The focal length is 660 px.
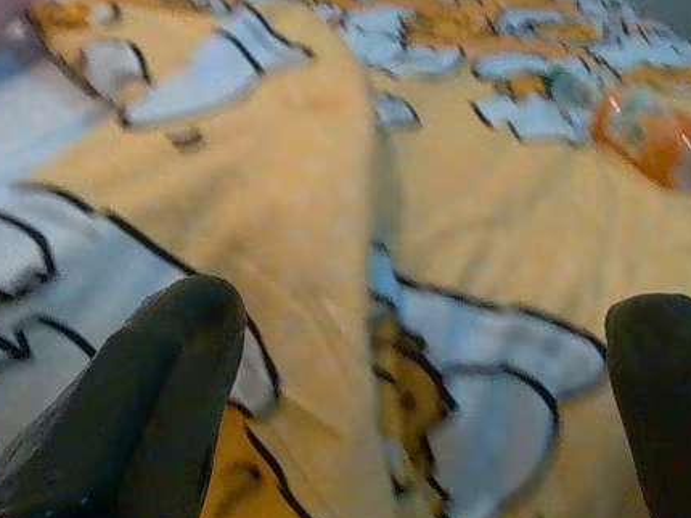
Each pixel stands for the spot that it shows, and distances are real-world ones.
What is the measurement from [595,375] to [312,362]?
0.591 feet

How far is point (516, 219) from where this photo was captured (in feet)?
1.478

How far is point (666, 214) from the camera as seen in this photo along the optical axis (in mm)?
467

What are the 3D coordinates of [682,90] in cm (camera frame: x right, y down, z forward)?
(35.4, -17.7, 67.1)

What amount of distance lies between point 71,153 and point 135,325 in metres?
0.421

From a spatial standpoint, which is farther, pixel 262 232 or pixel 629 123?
pixel 629 123

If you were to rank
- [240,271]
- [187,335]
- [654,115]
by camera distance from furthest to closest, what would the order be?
[654,115]
[240,271]
[187,335]

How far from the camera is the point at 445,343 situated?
0.403 m

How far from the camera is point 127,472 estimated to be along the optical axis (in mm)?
61

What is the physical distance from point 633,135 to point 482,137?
0.120m

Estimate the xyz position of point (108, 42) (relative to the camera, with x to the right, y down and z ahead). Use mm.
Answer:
(-210, -191, 582)

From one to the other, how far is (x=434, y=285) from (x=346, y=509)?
0.146 metres

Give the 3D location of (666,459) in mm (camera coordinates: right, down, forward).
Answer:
(42, 26, 83)

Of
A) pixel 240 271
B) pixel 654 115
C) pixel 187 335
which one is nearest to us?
pixel 187 335

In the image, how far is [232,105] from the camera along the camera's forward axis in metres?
0.472

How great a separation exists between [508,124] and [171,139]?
11.21 inches

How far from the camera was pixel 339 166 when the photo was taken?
397 millimetres

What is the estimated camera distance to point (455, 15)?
897 mm

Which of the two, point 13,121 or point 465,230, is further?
point 13,121

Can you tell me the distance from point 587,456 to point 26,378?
34.7 cm

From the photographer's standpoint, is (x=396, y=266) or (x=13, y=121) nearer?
(x=396, y=266)

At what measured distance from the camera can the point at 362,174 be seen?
0.392 meters

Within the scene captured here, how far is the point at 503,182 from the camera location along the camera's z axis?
0.483 metres
